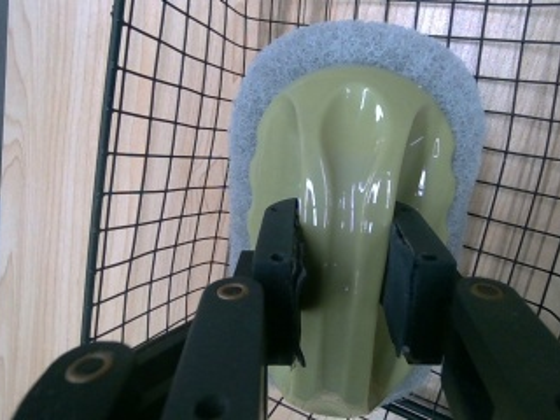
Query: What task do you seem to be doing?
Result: Picking up or placing a scrubber in a basket
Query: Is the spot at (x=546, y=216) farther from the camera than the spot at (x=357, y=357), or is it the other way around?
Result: The spot at (x=546, y=216).
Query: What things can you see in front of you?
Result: I can see a green-handled scrubber with a grey sponge pad, a black wire basket, a light wood-grain surface and my black gripper fingers.
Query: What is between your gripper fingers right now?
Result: The scrubber's green handle
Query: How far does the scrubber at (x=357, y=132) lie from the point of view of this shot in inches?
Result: About 3.4 in.
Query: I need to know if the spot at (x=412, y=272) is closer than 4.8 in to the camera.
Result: Yes.
